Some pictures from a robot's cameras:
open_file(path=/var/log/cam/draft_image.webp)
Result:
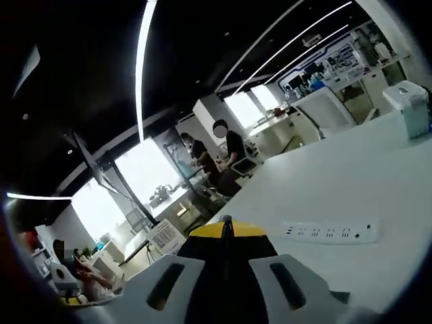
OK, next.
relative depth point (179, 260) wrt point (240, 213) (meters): -0.554
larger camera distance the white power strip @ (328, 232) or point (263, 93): point (263, 93)
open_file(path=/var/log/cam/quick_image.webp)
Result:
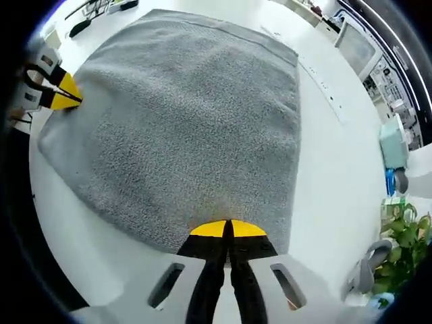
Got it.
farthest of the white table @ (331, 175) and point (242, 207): white table @ (331, 175)
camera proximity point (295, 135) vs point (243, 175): point (243, 175)
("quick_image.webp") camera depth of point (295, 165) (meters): 0.145
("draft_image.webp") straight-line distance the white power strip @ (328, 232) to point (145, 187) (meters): 4.536
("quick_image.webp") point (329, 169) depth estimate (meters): 0.165
